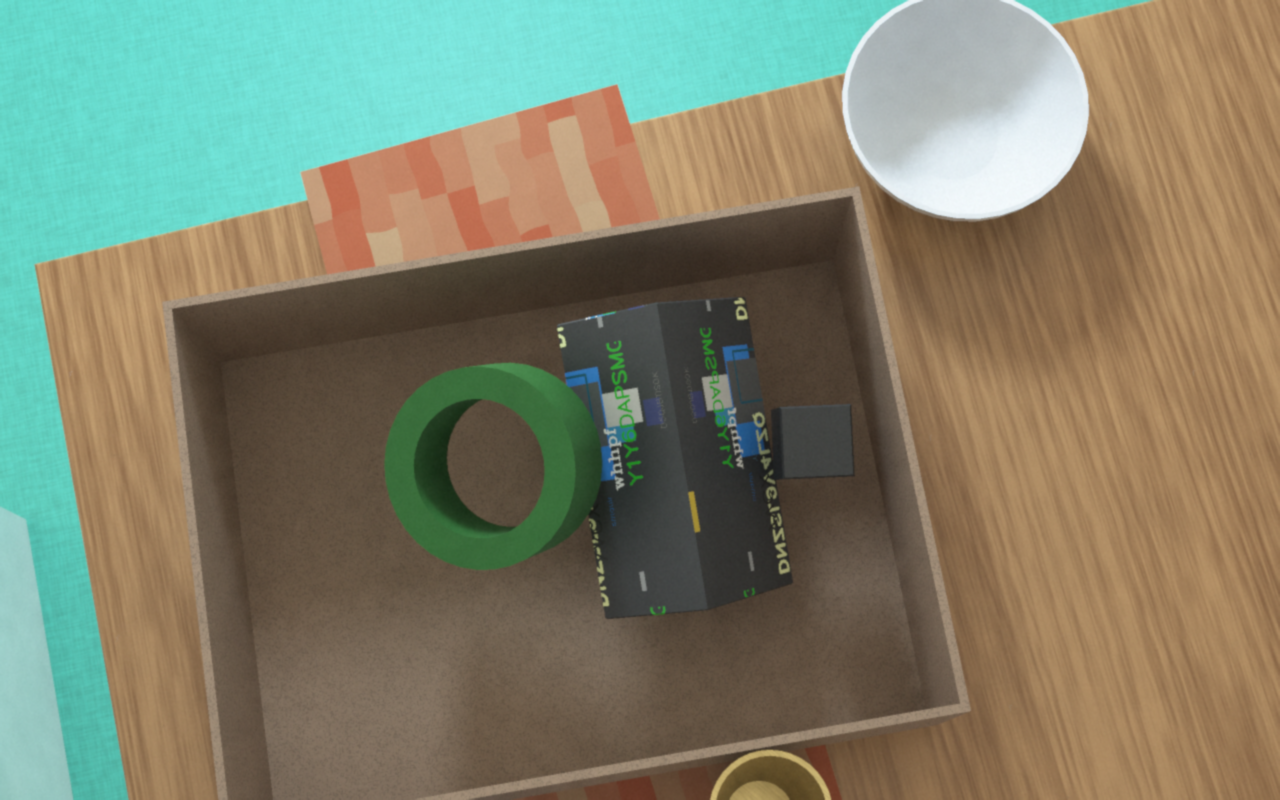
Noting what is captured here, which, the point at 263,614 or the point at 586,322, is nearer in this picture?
the point at 586,322

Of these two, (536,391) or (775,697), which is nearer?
(536,391)

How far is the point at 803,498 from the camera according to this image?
1100 millimetres

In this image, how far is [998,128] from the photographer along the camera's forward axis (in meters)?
1.155

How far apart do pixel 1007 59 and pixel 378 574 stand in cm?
51.3

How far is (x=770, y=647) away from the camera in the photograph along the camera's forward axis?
1.078 meters

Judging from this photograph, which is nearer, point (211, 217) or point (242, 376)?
point (242, 376)

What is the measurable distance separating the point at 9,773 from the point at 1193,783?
3.335 feet

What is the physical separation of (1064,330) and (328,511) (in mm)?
472

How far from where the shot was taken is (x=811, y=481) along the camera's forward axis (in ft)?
3.616

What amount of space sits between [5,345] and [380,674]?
0.926 meters

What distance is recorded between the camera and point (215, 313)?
1.031 m

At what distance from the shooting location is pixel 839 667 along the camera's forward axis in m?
1.075

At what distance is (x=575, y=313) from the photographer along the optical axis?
112.9 cm

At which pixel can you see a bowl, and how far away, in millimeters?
[965, 107], 1159 millimeters

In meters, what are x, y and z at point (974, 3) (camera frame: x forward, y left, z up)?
(1.126, -0.210, 0.249)

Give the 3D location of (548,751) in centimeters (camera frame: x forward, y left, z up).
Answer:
(106.5, 5.4, -20.9)

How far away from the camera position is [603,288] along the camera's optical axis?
1111 mm
